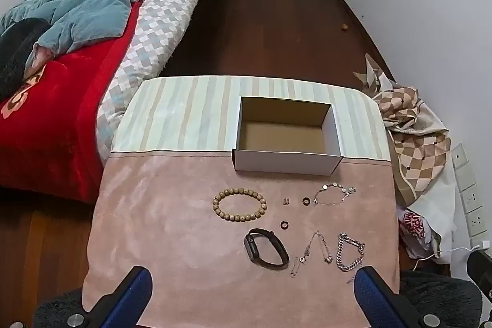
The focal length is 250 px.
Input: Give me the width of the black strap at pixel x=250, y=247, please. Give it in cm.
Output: That'd be about 5.7 cm.
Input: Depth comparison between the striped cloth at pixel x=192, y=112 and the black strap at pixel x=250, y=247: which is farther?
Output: I'd go with the striped cloth.
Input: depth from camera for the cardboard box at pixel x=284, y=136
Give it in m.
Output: Roughly 0.476 m from the viewpoint.
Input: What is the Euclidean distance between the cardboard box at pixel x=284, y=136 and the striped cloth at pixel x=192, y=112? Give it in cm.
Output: Estimated: 20.0 cm.
